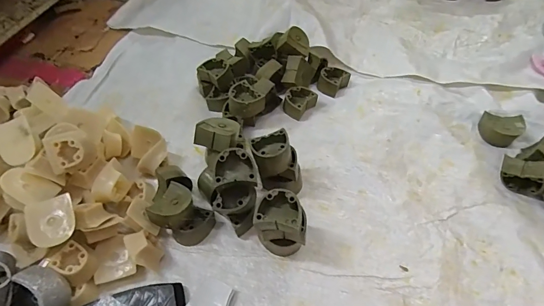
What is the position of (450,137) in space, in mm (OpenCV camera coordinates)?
(243, -22, 494)

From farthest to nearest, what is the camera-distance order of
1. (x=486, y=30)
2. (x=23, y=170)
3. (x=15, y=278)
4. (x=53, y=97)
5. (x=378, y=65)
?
(x=486, y=30)
(x=378, y=65)
(x=53, y=97)
(x=23, y=170)
(x=15, y=278)

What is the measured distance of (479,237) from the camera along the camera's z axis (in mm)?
404

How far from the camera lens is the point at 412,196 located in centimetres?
44.0

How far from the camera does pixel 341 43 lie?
635mm

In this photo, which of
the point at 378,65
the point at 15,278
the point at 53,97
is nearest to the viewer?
the point at 15,278

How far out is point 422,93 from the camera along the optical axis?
0.54 m

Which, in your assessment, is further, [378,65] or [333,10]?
[333,10]

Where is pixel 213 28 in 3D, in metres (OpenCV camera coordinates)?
(-0.110, -0.236, 0.687)

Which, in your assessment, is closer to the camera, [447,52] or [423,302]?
[423,302]

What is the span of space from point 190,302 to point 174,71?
0.39 meters

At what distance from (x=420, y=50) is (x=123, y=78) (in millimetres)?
510

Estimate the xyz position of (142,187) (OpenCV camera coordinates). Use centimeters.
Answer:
(-15.9, 4.3, 44.6)

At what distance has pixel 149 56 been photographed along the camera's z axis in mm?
630

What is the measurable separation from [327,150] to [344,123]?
0.06m

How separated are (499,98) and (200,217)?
46.2 centimetres

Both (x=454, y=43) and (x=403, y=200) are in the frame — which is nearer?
(x=403, y=200)

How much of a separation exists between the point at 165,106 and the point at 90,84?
0.14m

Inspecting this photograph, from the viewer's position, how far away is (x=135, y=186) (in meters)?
0.45

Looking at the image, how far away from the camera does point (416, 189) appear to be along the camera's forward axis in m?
0.45

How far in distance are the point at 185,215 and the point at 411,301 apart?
247 mm

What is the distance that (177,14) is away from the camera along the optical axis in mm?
715

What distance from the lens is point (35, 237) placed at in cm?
34.5
